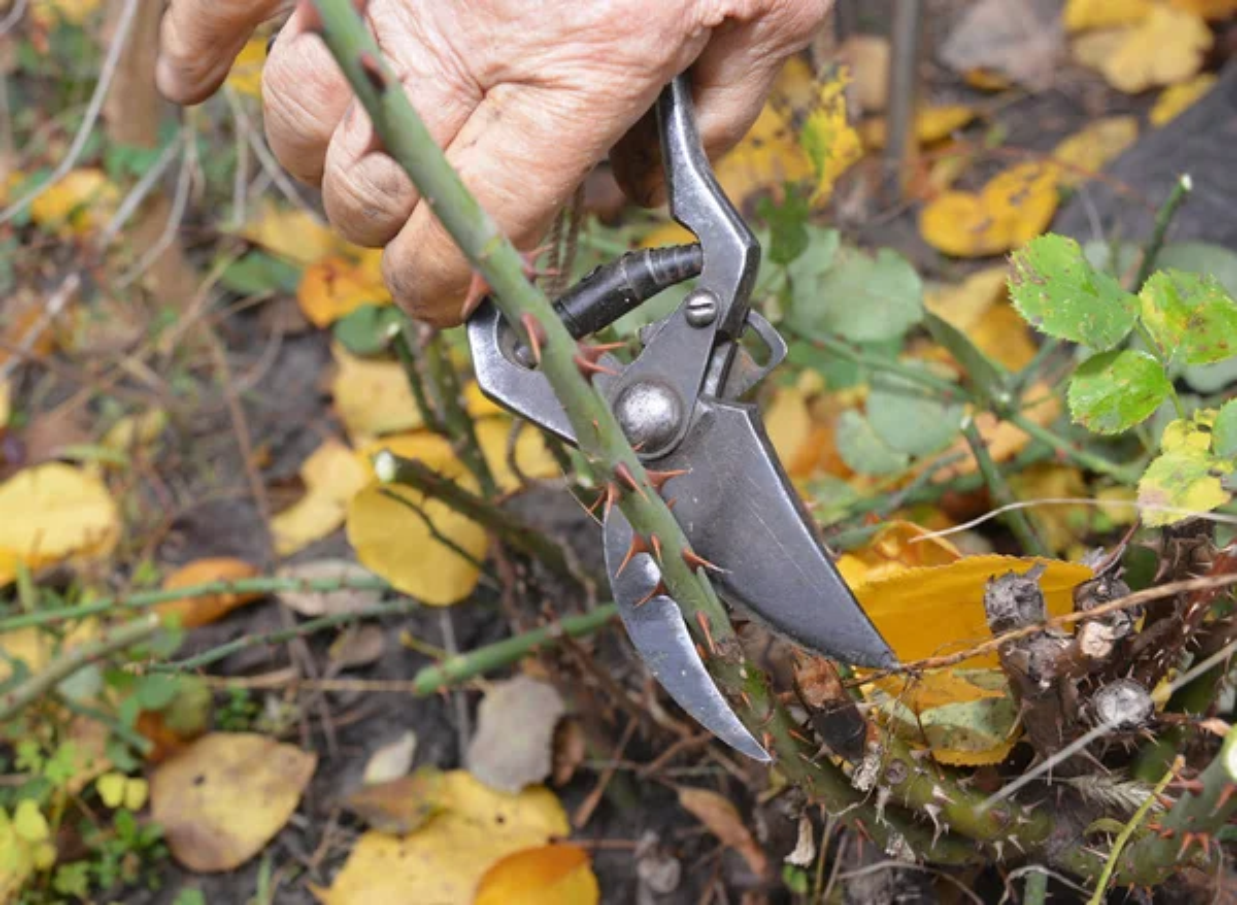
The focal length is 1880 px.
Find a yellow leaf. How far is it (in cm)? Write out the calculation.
Location: (953, 602)
Edge pixels: (873, 621), (1091, 574)
Span in the image = √((1091 − 873)² + (621 − 574)²) = 223 px
Real span ≈ 4.9 cm
Distance from the camera = focal length × real span ÷ span in the image = 1880 × 4.9 ÷ 223 = 41.3 cm
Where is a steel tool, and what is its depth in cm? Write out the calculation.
Location: (691, 436)
Edge pixels: (666, 89), (765, 757)
Span in the image = √((765 − 666)² + (757 − 89)²) = 675 px
Real span ≈ 15.0 cm
Distance from the camera = focal length × real span ÷ span in the image = 1880 × 15.0 ÷ 675 = 41.8 cm
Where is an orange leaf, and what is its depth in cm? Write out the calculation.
Location: (209, 600)
Edge pixels: (159, 613), (256, 570)
Span in the image = √((256 − 159)² + (613 − 570)²) = 106 px
Real span ≈ 3.4 cm
Distance from the camera = focal length × real span ÷ span in the image = 1880 × 3.4 ÷ 106 = 60.3 cm
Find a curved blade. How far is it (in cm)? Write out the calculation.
Location: (763, 537)
Edge pixels: (691, 425), (854, 664)
Span in the image = √((854 − 691)² + (664 − 425)²) = 289 px
Real span ≈ 6.2 cm
Distance from the camera = focal length × real span ÷ span in the image = 1880 × 6.2 ÷ 289 = 40.3 cm
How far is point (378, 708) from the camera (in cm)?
59.7
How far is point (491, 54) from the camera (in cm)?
43.0
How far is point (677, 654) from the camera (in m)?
0.398
